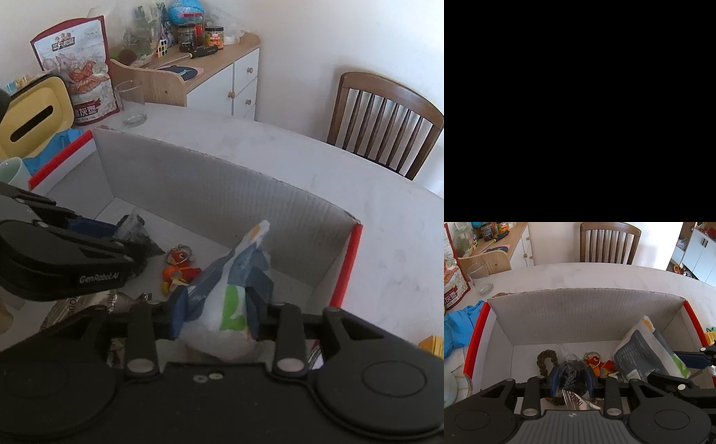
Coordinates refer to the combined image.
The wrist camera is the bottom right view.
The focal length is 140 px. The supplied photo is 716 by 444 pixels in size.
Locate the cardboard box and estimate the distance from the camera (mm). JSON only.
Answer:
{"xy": [585, 315], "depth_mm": 190}

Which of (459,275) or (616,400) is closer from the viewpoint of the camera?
(616,400)

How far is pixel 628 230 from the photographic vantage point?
765 millimetres

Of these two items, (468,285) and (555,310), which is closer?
(555,310)

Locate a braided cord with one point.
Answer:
[543, 359]

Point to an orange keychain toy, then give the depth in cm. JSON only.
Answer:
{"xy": [598, 363], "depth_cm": 20.9}

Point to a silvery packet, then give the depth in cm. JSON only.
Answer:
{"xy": [576, 401], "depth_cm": 12.5}

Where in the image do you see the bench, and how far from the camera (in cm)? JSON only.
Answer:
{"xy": [612, 275], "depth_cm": 36.3}

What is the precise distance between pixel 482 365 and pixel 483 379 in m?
0.01

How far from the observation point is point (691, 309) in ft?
0.52

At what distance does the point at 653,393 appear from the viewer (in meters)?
0.08

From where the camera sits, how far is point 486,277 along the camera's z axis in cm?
28.1

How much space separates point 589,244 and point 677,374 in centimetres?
97.8

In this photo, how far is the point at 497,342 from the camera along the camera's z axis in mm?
167

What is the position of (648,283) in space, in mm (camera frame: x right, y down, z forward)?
(201, -143, 362)

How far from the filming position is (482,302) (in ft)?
0.85

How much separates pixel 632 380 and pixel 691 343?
0.14 meters

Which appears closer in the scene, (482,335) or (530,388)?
(530,388)

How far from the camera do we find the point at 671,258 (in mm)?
2150

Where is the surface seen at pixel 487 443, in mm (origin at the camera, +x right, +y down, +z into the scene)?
(-35, 42, 33)

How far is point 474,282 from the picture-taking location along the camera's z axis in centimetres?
26.1

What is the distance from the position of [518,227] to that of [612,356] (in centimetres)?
84.9
